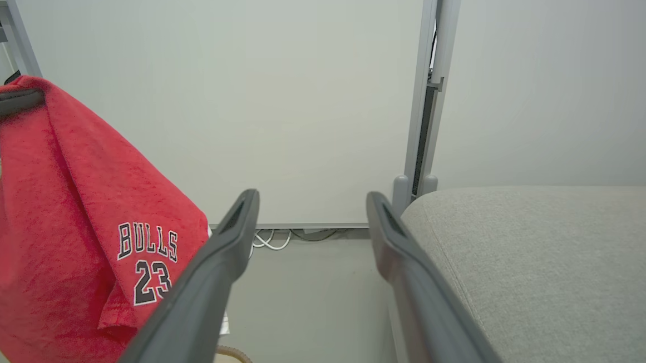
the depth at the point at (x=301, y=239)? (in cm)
90.6cm.
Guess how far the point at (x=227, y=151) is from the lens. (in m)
Close to 0.748m.
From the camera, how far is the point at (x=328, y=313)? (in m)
Around 0.658m.
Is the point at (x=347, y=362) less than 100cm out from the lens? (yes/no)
yes
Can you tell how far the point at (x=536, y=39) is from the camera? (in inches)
It's about 24.0in away.
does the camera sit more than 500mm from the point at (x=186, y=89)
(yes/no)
yes
